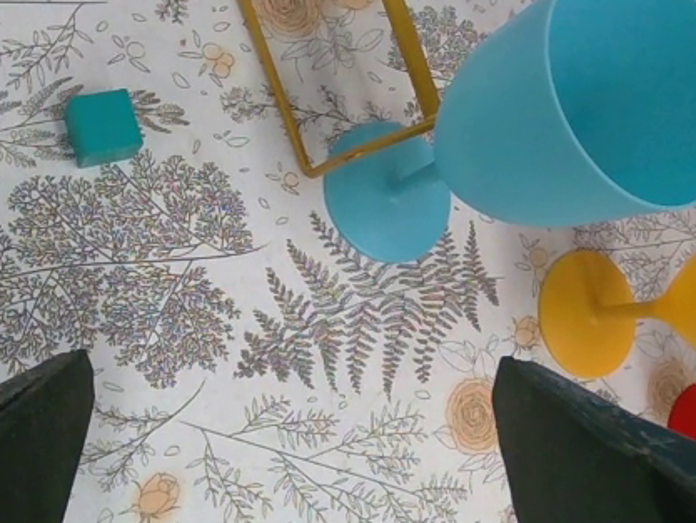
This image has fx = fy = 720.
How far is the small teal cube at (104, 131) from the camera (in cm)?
29.2
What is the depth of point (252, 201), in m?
0.347
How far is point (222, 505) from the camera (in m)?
0.327
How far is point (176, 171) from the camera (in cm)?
33.3
